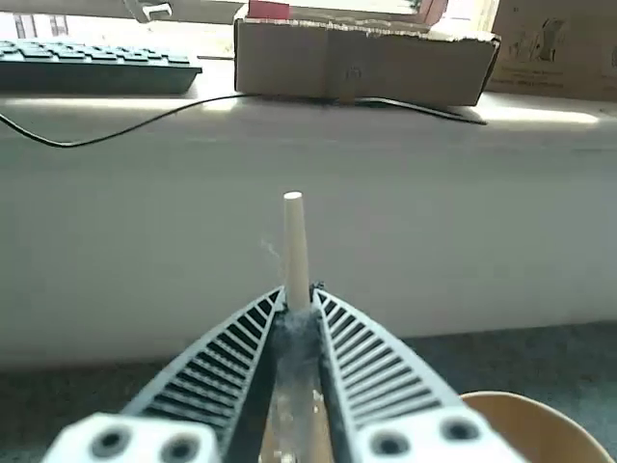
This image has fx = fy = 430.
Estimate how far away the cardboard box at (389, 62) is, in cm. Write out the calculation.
True span ≈ 18.2 cm
Edge pixels: (235, 53), (490, 68)
Apparent span = √((490 - 235)² + (68 - 53)²) = 255 px
Distance = focal length × true span / apparent span = 430 × 18.2 / 255 = 30.7 cm
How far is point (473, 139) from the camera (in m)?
0.353
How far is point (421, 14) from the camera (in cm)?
66.6
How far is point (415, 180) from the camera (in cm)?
39.3
